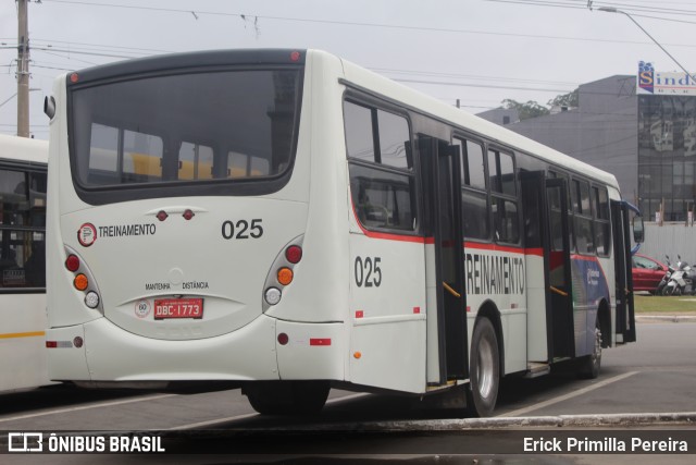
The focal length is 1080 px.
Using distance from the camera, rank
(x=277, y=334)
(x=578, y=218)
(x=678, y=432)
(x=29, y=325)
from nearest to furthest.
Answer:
(x=277, y=334) < (x=678, y=432) < (x=29, y=325) < (x=578, y=218)

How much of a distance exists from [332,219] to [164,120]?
5.74 ft

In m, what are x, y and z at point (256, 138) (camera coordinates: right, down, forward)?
(-0.73, -0.74, 8.56)

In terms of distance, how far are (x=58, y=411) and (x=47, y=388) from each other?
0.35 m

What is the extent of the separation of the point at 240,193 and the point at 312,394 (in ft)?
11.5

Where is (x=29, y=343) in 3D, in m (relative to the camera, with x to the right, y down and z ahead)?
(-3.53, 1.23, 12.02)

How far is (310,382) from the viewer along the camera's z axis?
324 inches

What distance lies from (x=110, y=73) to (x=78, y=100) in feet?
1.33

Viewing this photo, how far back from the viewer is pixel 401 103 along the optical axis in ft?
32.4

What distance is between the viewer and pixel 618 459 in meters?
8.55

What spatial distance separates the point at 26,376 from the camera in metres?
12.0

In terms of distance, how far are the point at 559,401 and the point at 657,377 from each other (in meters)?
3.24

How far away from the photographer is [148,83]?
902 centimetres

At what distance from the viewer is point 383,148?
936 centimetres

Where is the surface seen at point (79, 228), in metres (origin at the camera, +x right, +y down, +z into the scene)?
(-2.23, -0.04, 9.01)

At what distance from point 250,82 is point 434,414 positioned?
4.68 meters

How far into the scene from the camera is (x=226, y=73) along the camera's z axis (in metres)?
8.75

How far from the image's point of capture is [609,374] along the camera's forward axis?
54.7 feet

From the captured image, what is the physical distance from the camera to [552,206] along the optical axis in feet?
45.7

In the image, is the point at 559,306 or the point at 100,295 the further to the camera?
the point at 559,306

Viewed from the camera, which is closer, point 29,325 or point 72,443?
point 72,443

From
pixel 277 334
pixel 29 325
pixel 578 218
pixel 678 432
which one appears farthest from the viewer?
pixel 578 218
